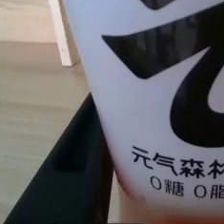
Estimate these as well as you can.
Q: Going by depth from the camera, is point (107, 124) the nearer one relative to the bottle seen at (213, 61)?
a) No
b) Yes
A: a
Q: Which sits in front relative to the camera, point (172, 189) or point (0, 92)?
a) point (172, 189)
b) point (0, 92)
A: a
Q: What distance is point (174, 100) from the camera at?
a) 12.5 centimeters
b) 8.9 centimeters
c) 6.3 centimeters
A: c
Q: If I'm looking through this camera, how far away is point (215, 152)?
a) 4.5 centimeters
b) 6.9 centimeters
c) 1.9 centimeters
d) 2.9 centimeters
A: b
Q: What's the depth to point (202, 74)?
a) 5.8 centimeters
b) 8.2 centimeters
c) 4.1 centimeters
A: a
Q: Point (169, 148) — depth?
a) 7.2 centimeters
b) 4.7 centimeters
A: a
